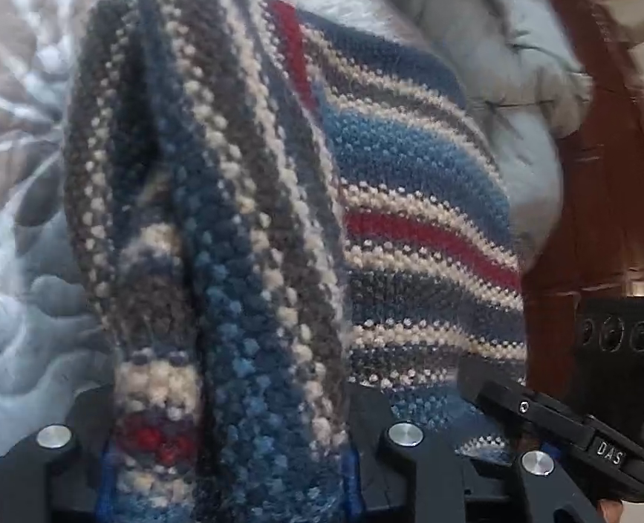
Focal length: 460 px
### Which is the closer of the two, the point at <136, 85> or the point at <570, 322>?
point at <136, 85>

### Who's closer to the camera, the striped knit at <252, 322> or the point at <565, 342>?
striped knit at <252, 322>

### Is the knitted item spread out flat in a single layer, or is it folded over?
Folded over

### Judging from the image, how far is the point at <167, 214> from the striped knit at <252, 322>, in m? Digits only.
0.028

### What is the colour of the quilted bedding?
Pale silvery grey

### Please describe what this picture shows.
A multicoloured striped knitted item lies on pale, shiny quilted bedding beside a reddish-brown surface, with black gripper parts visible along the lower edge.

